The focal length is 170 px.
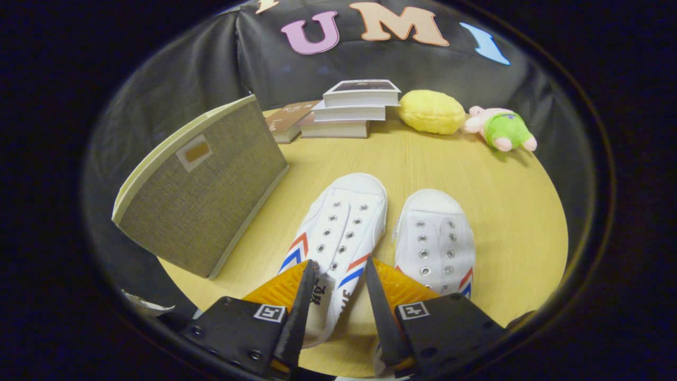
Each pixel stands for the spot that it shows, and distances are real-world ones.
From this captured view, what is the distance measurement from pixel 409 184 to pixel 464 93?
626mm

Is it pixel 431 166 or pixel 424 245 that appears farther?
pixel 431 166

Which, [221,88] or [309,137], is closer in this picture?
[309,137]

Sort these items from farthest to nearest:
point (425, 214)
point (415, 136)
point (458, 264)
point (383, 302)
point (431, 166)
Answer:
point (415, 136)
point (431, 166)
point (425, 214)
point (458, 264)
point (383, 302)

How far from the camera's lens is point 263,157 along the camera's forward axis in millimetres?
258

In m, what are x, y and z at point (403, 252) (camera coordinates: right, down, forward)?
(0.055, 0.057, 0.143)

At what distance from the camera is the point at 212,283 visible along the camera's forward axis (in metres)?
0.177

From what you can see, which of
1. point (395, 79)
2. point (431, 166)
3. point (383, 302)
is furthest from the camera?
point (395, 79)

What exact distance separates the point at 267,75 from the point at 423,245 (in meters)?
1.033

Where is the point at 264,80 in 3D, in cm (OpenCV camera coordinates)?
(-41.3, -71.5, 64.6)

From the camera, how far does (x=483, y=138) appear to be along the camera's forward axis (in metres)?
0.314

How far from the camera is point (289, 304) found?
7.8 centimetres

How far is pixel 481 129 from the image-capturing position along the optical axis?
28.4 centimetres

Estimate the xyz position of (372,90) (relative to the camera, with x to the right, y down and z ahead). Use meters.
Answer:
(0.062, -0.256, 0.296)

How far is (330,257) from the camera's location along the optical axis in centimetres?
15.4

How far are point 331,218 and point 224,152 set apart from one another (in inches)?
6.66

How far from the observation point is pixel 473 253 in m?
0.122

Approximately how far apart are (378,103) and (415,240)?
0.323 meters

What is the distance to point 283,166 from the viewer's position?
31.7 centimetres

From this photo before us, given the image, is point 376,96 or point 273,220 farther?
point 376,96

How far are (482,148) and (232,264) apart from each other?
1.798ft

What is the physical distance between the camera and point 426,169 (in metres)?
0.272

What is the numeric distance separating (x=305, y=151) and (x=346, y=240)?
27.0 centimetres
